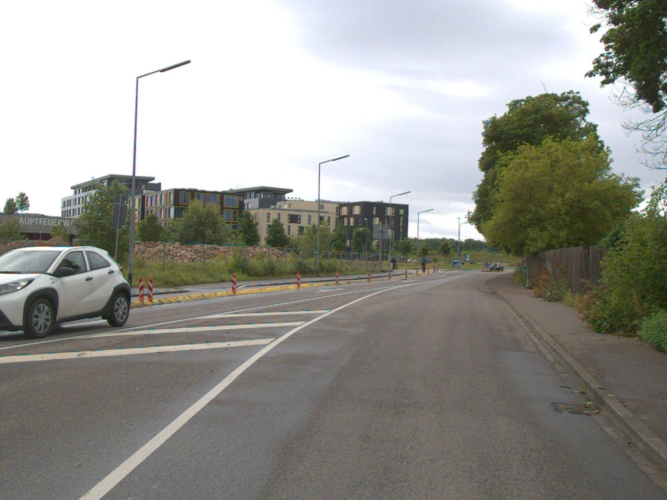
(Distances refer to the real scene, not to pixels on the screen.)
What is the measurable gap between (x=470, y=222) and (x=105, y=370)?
45.5 m

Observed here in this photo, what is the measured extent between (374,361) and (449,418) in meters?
3.58

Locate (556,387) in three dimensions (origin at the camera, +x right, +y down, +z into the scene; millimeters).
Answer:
(2868, 1680, 9254)

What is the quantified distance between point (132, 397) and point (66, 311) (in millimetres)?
5901

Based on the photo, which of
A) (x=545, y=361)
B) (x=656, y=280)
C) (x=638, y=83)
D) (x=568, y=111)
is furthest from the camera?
(x=568, y=111)

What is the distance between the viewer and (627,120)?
90.8ft

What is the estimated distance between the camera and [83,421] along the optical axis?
6.17 metres

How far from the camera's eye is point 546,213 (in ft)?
131

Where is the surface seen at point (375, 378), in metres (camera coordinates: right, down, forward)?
(0.55, 1.56, 9.26)

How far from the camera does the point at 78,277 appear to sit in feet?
42.8

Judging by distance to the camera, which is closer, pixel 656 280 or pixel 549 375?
pixel 549 375

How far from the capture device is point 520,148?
44.6 metres

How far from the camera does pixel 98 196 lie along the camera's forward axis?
134ft

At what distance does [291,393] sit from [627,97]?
972 inches

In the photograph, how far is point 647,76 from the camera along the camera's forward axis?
2507 centimetres

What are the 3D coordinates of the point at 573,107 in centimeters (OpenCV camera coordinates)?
(2036, -1154, 6079)

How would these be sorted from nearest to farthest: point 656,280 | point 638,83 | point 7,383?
point 7,383, point 656,280, point 638,83

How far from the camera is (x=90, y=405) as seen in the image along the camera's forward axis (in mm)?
6822

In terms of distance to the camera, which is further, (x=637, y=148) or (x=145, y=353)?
(x=637, y=148)

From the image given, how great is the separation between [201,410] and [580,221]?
126 ft

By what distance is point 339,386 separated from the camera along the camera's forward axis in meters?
8.59

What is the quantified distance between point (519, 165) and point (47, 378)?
39043 mm
